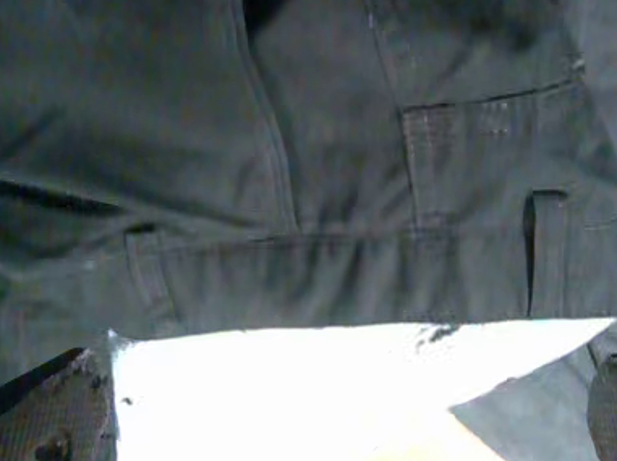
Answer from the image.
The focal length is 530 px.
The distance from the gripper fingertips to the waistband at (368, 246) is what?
13.9 centimeters
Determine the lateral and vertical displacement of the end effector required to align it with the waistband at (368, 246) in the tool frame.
0.9 centimeters to the right; 5.0 centimeters down
